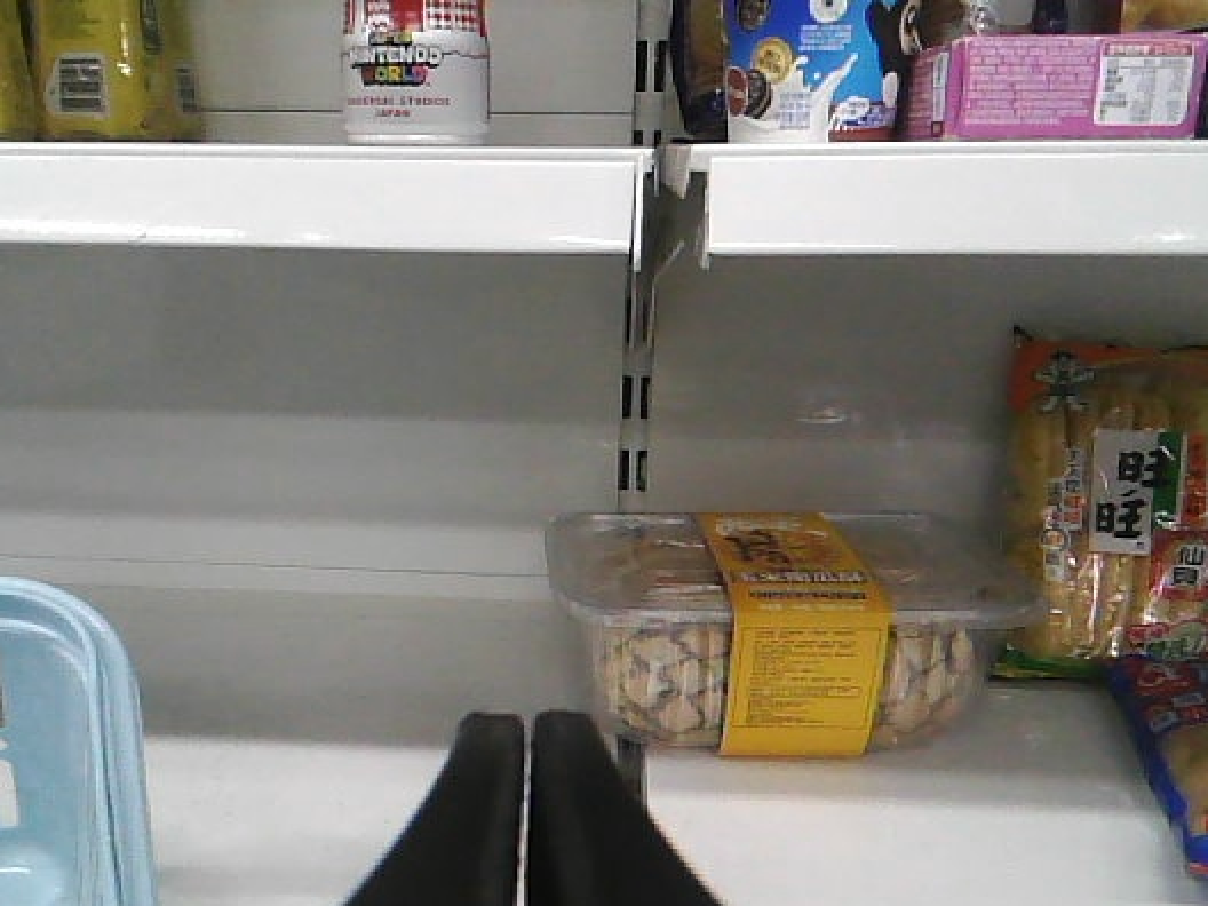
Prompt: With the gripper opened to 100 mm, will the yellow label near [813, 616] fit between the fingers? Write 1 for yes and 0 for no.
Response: 1

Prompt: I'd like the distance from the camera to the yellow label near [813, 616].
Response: 528 mm, roughly.

